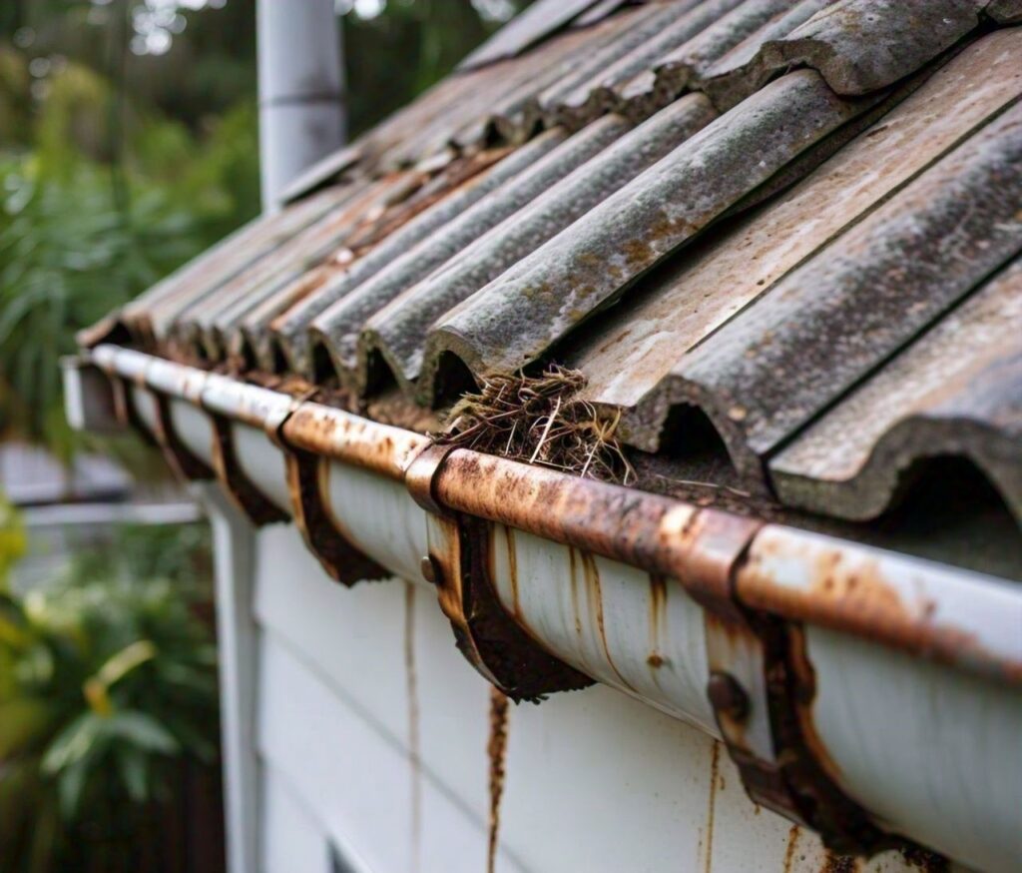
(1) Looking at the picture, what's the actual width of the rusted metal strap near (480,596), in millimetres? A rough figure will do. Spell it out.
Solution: thirty-two millimetres
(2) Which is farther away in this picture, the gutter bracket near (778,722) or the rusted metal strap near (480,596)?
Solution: the rusted metal strap
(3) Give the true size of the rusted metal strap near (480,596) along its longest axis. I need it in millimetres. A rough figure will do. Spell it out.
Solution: one hundred sixty millimetres
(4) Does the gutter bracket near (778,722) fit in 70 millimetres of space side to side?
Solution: yep
